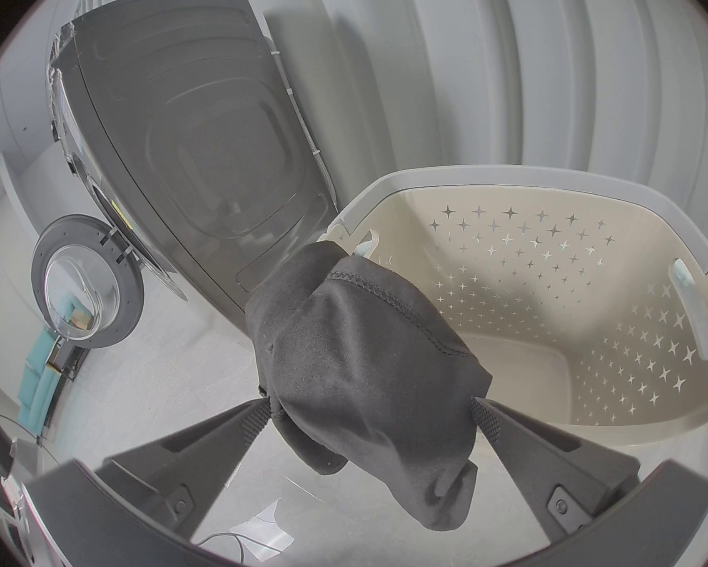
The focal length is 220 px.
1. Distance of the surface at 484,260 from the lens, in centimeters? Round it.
Approx. 29 cm.
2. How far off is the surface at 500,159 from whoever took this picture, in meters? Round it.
Approx. 0.40 m.
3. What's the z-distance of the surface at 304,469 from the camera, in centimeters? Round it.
Approx. 34 cm.
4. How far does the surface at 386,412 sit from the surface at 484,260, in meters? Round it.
Approx. 0.29 m.
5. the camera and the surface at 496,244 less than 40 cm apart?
Yes.
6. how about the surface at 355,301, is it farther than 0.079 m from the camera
Yes.
